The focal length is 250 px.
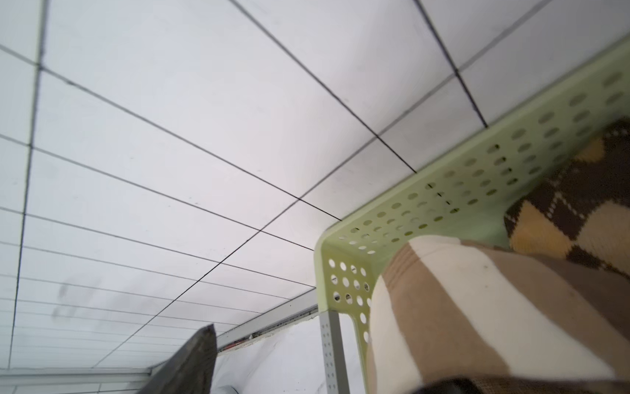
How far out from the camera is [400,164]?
0.19 meters

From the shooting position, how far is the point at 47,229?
0.653 ft

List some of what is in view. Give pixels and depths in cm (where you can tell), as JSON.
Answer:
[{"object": "green basket", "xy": [462, 177], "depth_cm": 19.3}, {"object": "argyle brown sock", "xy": [595, 192], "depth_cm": 14.8}, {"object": "tan striped sock", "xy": [462, 302]}]

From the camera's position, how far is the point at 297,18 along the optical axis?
0.11 meters

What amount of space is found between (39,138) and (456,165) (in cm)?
26.5

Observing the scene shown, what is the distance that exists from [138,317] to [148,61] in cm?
41.9

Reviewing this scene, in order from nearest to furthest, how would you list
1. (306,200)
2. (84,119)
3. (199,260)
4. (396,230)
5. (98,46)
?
(98,46) → (84,119) → (306,200) → (396,230) → (199,260)

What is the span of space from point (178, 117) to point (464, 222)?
243 mm

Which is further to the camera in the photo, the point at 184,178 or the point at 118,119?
the point at 184,178

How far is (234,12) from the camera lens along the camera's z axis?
105 millimetres

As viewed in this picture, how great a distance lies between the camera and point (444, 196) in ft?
0.68

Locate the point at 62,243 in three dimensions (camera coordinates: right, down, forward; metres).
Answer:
(-0.229, 0.039, 0.216)

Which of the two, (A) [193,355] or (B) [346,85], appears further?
(B) [346,85]

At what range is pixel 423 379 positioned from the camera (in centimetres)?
7.3

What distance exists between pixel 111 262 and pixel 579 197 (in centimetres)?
39.1

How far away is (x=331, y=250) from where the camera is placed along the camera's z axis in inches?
9.72

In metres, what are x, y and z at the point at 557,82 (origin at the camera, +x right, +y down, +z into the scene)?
(0.144, -0.063, 0.152)

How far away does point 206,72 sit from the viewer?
4.83 inches
